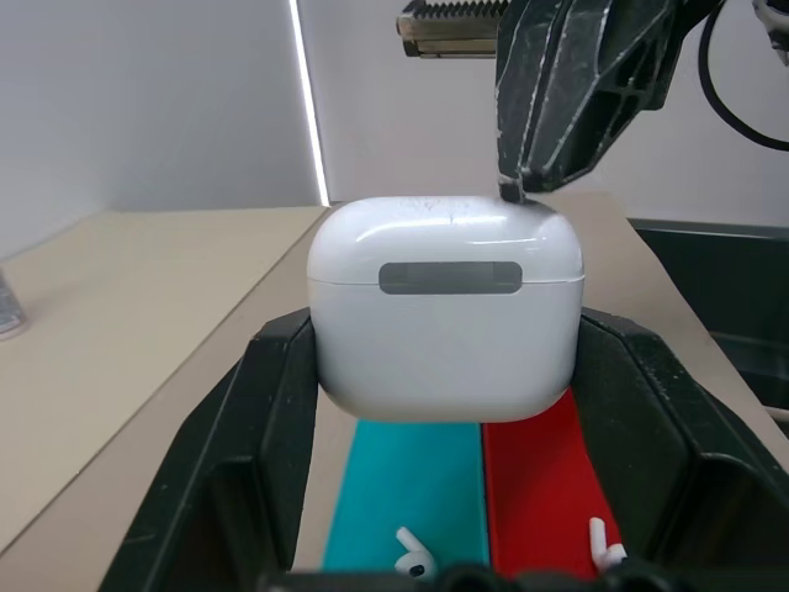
Prompt: The white case — how wide is it in reality? A rough figure will do.
Response: 5 cm.

